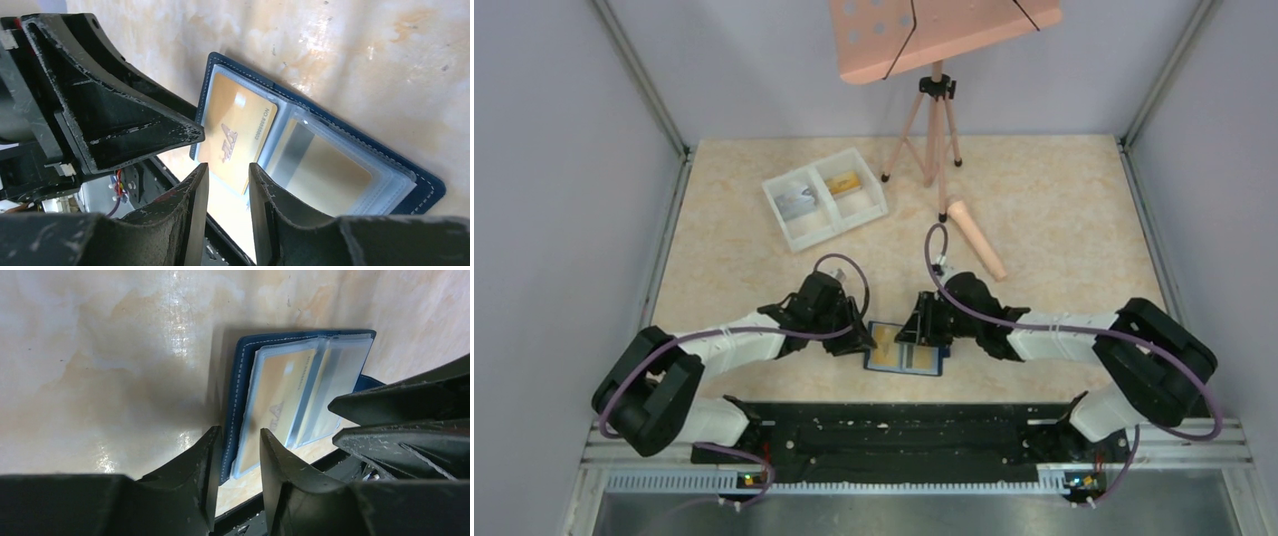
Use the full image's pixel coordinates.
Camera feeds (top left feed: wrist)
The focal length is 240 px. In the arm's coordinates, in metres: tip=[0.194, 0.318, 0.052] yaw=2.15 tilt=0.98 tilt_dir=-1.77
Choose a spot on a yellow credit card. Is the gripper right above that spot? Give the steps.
Yellow credit card: at (236, 133)
Going straight down, the gripper lands at: (259, 157)
Error right in the image ≈ -0.022 m
Error up in the image ≈ 0.013 m
Image right, in the arm's axes = (cos(yaw), sin(yaw)) = (cos(2.15), sin(2.15)) = (-0.547, 0.837)
Image up, in the arm's axes = (-sin(yaw), cos(yaw)) = (-0.837, -0.547)
Move = error right * image right + error up * image up = -0.022 * (-0.547, 0.837) + 0.013 * (-0.837, -0.547) = (0.001, -0.026) m
New position = tip + move = (0.194, 0.318) + (0.001, -0.026) = (0.195, 0.292) m
Distance to move = sqrt(0.001^2 + (-0.026)^2) = 0.026 m
Lined up (within 0.02 m)? 0.026 >= 0.02, so no
